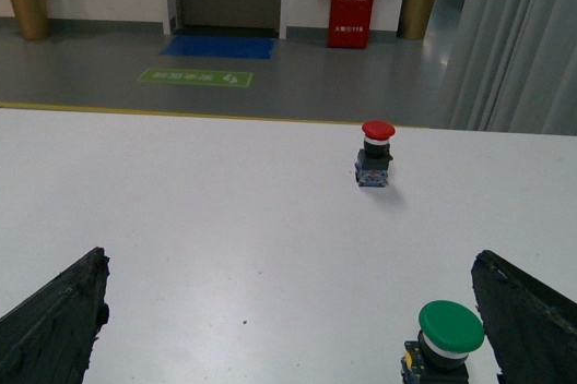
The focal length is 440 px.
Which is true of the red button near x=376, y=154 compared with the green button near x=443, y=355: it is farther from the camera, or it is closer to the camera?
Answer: farther
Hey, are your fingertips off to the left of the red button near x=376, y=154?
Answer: yes
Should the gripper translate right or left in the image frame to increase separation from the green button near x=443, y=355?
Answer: left
